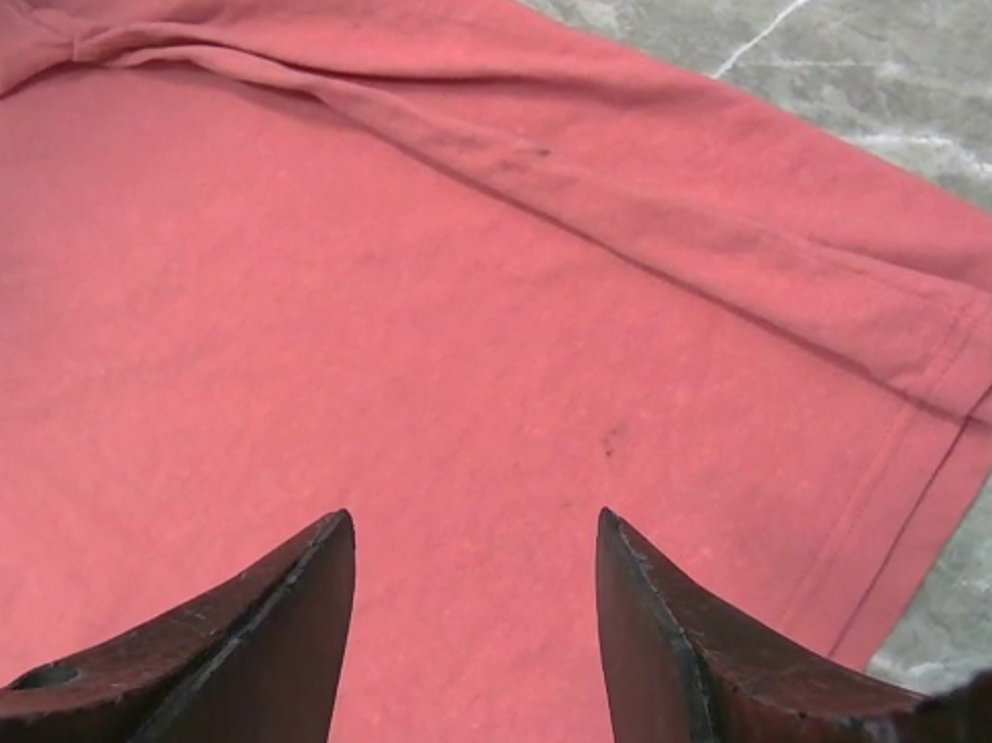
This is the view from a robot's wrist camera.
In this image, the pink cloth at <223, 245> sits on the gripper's left.
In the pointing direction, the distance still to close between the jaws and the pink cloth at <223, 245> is 0.195 metres.
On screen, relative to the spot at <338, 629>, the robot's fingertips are higher.
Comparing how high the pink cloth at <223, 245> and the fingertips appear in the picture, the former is higher.
